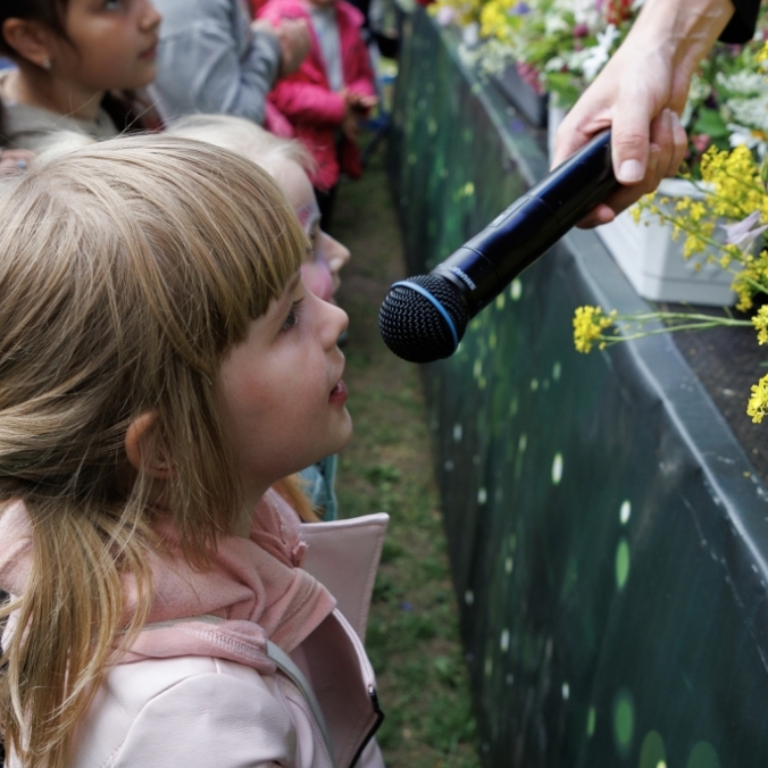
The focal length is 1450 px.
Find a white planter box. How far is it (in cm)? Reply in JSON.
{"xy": [664, 256], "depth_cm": 117.6}
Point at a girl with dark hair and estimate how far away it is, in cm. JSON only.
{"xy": [34, 21], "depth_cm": 138.1}
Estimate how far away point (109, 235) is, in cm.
78.9
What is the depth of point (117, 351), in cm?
78.8
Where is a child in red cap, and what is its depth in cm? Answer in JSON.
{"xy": [330, 56], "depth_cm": 283.7}
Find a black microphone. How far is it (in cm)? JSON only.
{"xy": [494, 257], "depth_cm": 85.5}
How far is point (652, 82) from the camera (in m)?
0.969
